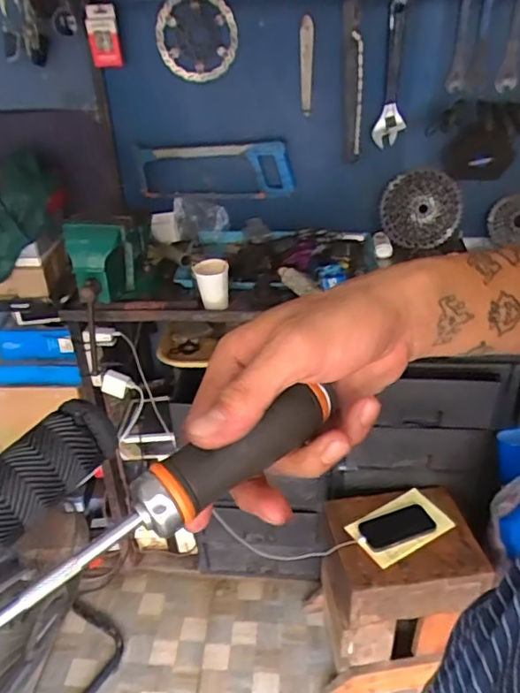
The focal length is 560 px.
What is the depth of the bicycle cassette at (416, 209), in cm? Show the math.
Endpoints: (378, 209), (463, 209)
Physical size ≈ 20.4 cm
Apparent size = 463 - 378 = 85 px
Depth = focal length × physical size / apparent size = 560 × 20.4 / 85 = 134.4 cm
